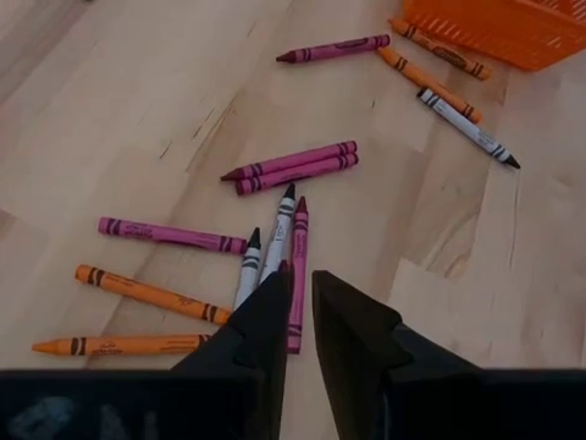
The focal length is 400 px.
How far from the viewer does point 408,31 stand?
0.310 m

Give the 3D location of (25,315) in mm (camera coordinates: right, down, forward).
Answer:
(-132, 47, 185)

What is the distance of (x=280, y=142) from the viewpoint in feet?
0.838

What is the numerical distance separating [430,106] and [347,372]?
0.265 meters

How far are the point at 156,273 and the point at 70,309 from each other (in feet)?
0.150

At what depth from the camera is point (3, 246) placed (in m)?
0.192

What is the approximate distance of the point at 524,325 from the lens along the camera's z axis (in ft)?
0.859

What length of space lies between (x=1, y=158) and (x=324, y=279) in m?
0.203

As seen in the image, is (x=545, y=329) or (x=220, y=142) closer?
(x=220, y=142)

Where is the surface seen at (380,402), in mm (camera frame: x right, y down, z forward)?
(14, 28, 62)

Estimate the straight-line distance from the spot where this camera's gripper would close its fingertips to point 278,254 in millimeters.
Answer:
117

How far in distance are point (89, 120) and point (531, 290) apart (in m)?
0.302

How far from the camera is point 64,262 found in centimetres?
19.8

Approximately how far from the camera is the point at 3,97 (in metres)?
0.216

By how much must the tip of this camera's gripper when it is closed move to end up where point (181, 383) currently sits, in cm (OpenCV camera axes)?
(-1.3, -0.6, -7.6)

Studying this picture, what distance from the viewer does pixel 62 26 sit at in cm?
23.9

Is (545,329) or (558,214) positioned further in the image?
(558,214)

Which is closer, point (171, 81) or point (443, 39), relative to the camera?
point (171, 81)

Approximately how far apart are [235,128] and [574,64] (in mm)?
313

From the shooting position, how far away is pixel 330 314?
0.279 ft

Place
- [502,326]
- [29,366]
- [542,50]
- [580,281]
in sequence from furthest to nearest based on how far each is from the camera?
[542,50]
[580,281]
[502,326]
[29,366]

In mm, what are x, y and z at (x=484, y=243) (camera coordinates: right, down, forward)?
(128, 16, 274)

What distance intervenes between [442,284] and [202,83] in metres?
0.200

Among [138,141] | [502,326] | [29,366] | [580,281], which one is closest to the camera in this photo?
[29,366]

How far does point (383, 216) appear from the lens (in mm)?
259

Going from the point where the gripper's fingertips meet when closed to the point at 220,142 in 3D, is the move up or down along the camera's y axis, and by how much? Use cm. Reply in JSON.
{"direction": "up", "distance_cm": 6.8}

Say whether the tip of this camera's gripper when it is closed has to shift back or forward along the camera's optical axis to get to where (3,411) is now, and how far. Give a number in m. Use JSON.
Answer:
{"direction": "back", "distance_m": 0.077}
